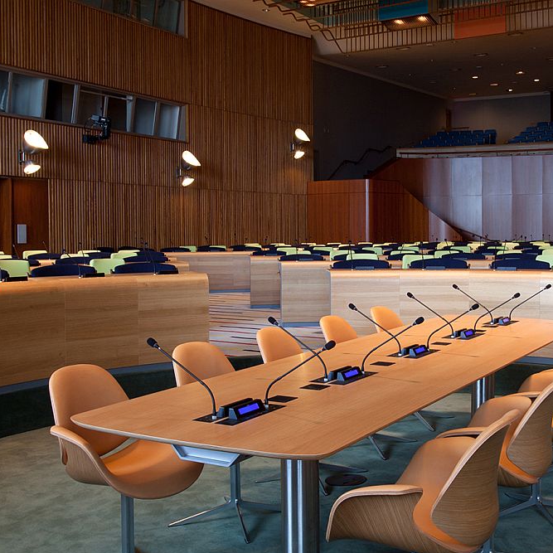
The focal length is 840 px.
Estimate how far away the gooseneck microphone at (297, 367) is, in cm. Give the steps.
Edges: (264, 405), (334, 342)
Physical size across the line of sight ≈ 39.3 cm
Size in the image = √((334 - 264)² + (405 - 342)²) = 94 px
Distance from the camera = focal length × physical size / size in the image = 840 × 39.3 / 94 = 351.2 cm
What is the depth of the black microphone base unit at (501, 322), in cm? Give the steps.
Edges: (483, 325), (512, 320)
Physical size across the line of sight ≈ 21.1 cm
Size in the image = √((512 - 483)² + (325 - 320)²) = 29 px
Distance from the camera = focal length × physical size / size in the image = 840 × 21.1 / 29 = 611.2 cm
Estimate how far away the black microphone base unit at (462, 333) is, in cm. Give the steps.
Edges: (444, 336), (483, 332)
Physical size across the line of sight ≈ 24.9 cm
Size in the image = √((483 - 444)² + (336 - 332)²) = 39 px
Distance from the camera = focal length × physical size / size in the image = 840 × 24.9 / 39 = 536.3 cm
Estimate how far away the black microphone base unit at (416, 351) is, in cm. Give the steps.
Edges: (392, 355), (430, 349)
Physical size across the line of sight ≈ 21.3 cm
Size in the image = √((430 - 392)² + (355 - 349)²) = 38 px
Distance from the camera = focal length × physical size / size in the image = 840 × 21.3 / 38 = 470.8 cm
